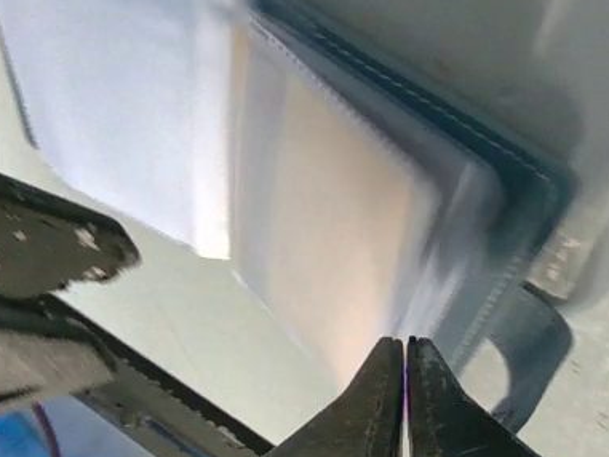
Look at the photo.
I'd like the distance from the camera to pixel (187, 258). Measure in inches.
roughly 9.9 inches
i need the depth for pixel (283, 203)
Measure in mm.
roughly 164 millimeters
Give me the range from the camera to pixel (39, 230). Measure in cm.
roughly 13.9 centimeters
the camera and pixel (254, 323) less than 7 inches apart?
nope
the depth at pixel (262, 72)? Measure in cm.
roughly 14.5 centimeters
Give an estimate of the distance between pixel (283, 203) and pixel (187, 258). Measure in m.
roughly 0.096 meters
